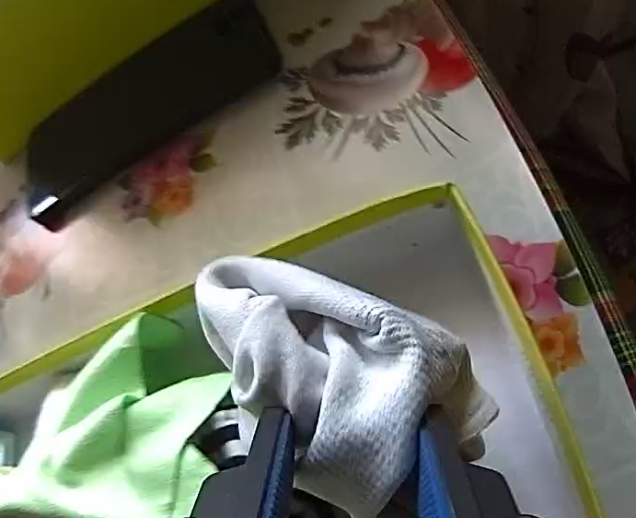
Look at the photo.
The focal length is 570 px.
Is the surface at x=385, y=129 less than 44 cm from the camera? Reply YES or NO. YES
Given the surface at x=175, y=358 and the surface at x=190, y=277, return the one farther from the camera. The surface at x=190, y=277
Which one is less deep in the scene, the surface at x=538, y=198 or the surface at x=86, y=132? The surface at x=538, y=198
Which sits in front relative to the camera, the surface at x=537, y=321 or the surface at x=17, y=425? The surface at x=537, y=321
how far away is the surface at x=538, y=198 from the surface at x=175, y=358 14.6 cm
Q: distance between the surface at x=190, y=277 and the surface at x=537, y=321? 14.2 cm
